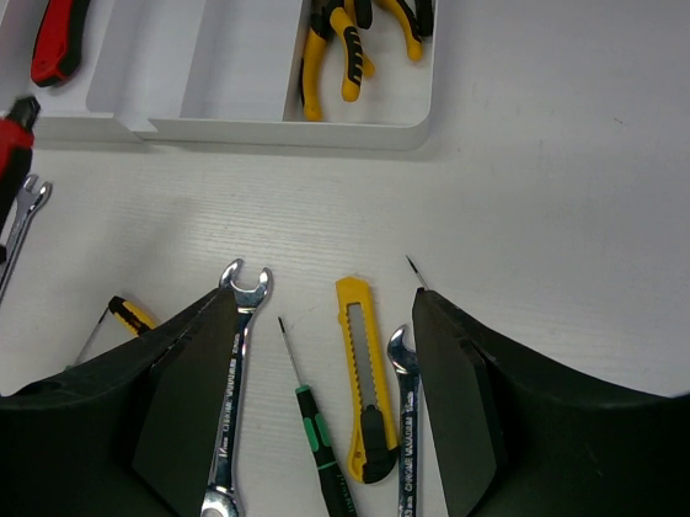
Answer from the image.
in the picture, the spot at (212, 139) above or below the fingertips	Above.
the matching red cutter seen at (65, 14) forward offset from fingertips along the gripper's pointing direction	34cm.
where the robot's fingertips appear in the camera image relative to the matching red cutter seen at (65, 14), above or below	Below.
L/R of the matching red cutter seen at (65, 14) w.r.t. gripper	Left.
